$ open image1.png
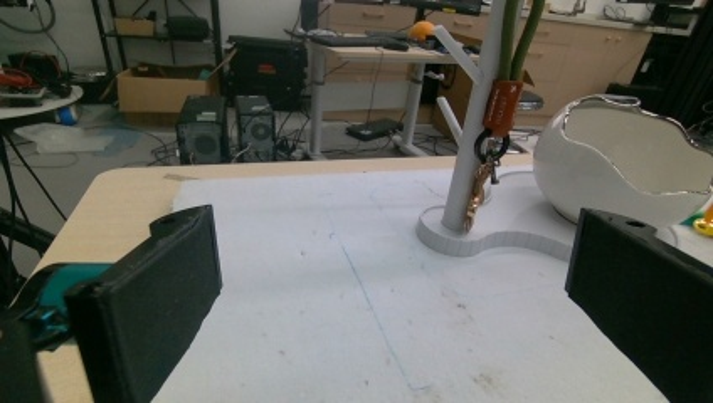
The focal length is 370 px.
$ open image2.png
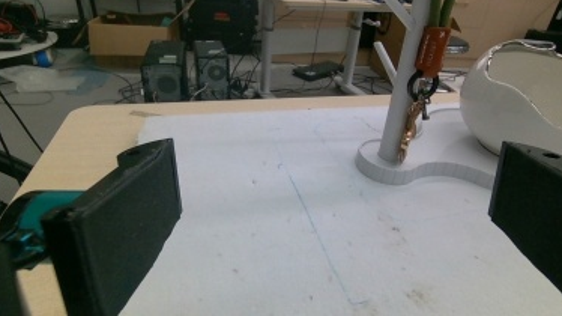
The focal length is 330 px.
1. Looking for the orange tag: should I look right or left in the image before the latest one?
right
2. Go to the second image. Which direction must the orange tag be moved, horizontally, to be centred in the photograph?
left
